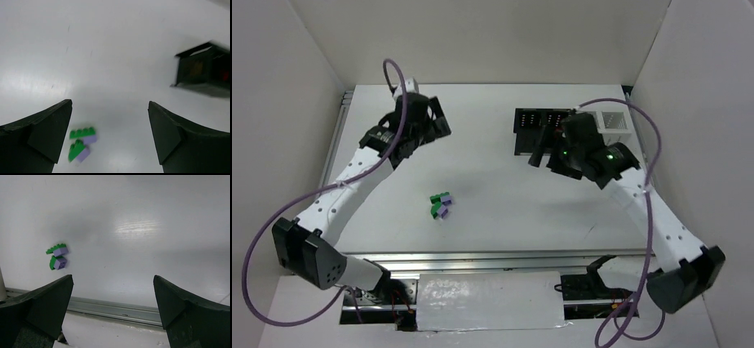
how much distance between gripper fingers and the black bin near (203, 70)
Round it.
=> approximately 31cm
